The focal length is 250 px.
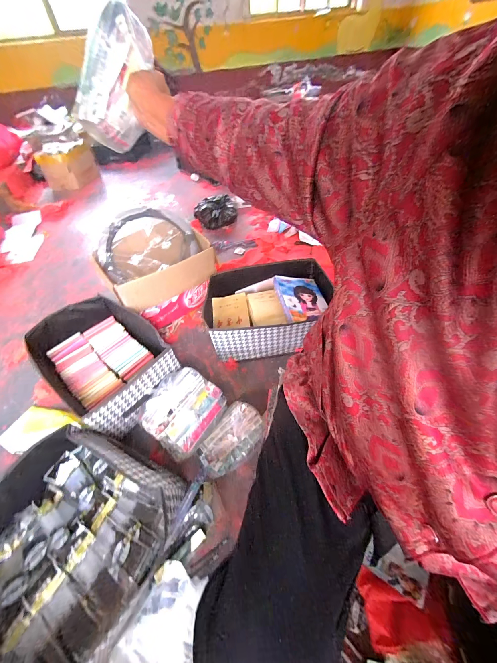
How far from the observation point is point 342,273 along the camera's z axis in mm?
198

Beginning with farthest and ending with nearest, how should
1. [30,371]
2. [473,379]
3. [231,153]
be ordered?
[30,371]
[231,153]
[473,379]

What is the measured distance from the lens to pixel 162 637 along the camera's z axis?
521mm

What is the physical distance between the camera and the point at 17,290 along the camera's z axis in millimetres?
1260

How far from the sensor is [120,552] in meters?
0.55

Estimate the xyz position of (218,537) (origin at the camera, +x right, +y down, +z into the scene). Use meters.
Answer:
(-0.069, 0.465, 0.605)

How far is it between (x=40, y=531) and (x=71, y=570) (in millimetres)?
150

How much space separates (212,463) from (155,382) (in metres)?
0.27

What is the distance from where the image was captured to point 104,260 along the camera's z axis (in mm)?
943

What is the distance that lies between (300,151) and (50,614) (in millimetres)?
862

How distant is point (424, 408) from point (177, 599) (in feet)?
2.18

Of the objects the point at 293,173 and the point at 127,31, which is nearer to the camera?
the point at 293,173

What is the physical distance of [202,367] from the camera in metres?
0.90

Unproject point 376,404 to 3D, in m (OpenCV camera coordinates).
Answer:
(0.101, 0.056, 0.207)

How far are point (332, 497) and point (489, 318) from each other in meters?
0.24

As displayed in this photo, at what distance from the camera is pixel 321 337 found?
0.34 m

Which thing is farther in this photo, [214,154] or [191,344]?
[191,344]

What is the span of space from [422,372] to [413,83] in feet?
0.54

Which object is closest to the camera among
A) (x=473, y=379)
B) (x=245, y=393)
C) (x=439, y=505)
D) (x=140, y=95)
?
(x=473, y=379)

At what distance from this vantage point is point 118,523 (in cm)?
57.7

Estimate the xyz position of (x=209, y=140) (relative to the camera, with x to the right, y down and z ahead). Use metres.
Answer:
(-0.047, -0.226, 0.284)

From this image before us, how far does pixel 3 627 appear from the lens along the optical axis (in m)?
0.51

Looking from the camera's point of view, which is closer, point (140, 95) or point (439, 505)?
point (439, 505)
